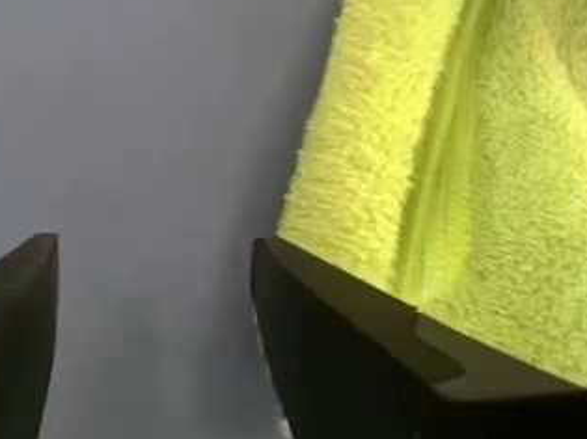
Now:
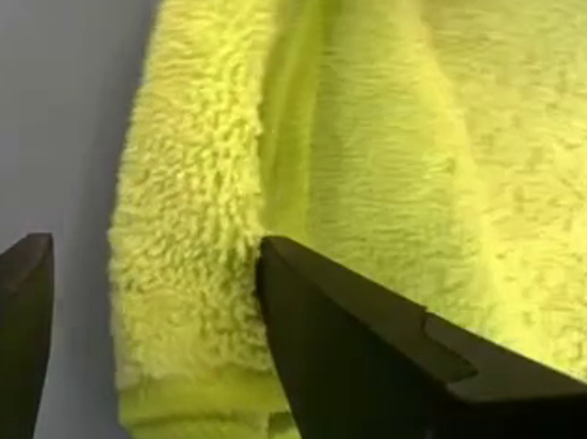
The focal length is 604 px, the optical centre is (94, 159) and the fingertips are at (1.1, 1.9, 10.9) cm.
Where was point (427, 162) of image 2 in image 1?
[578, 180]
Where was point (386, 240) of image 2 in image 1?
[542, 245]
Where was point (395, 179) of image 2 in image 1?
[548, 193]
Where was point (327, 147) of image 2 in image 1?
[481, 165]
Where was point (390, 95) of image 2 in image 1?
[538, 123]
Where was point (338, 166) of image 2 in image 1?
[491, 181]
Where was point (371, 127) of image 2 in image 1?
[521, 149]
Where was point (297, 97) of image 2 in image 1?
[456, 122]
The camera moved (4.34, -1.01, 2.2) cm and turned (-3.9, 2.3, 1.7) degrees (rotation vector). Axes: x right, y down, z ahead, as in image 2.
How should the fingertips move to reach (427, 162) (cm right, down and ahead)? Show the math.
Match in image 1: (578, 180)
Lens distortion: small
With the camera's turn undone = (578, 180) rotated by (3.9, -2.3, -1.7) degrees = (540, 125)
Shift in x = 540 - 427 = 113 px
Pixels from centre = 540 - 94 = 446 px
Depth = (focal length * move right - pixels from centre * move ahead) / shift = (604 * 4.34 - 446 * 2.2) / 113 = (2621.36 - 981.2) / 113 = 1640.16 / 113 = 14.5 cm
Right of the camera = (x - centre x) * depth / focal length = (427 - 94) * 14.5 / 604 = 8.0 cm
Down from the camera = (y - centre y) * depth / focal length = (162 - 159) * 14.5 / 604 = 0.1 cm
Offset = (right, down, depth) - fingertips = (8.0, 0.1, 14.5) - (1.1, 1.9, 10.9) = (6.9, -1.8, 3.6) cm
If I closed now, would that point be between the fingertips? no
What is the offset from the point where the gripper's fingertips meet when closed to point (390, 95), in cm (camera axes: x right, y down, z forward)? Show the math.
Match in image 1: (538, 123)
Lens distortion: small
With the camera's turn undone = (538, 123) rotated by (3.9, -2.3, -1.7) degrees = (503, 71)
Shift in x = 503 - 390 = 113 px
Pixels from centre = 503 - 94 = 409 px
Depth = (focal length * move right - pixels from centre * move ahead) / shift = (604 * 4.34 - 409 * 2.2) / 113 = (2621.36 - 899.8) / 113 = 1721.56 / 113 = 15.2 cm
Right of the camera = (x - centre x) * depth / focal length = (390 - 94) * 15.2 / 604 = 7.4 cm
Down from the camera = (y - centre y) * depth / focal length = (95 - 159) * 15.2 / 604 = -1.6 cm
Offset = (right, down, depth) - fingertips = (7.4, -1.6, 15.2) - (1.1, 1.9, 10.9) = (6.3, -3.5, 4.3) cm
If I closed now, would that point be between the fingertips? no
